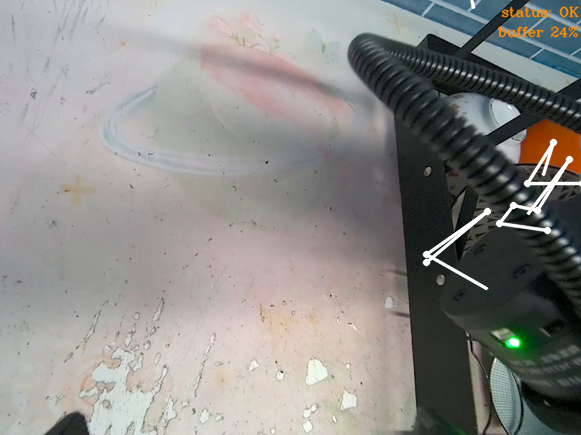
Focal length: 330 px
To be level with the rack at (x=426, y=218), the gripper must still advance 21 cm.
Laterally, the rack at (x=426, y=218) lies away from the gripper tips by 16 cm to the right.
